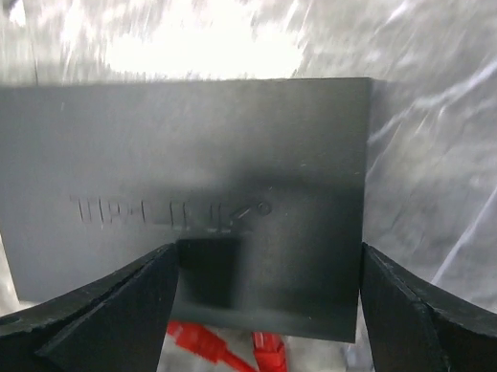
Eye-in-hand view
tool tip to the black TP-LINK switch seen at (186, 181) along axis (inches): 0.7
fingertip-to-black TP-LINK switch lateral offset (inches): left: 1.2
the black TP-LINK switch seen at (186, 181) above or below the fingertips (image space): above
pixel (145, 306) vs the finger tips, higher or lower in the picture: lower
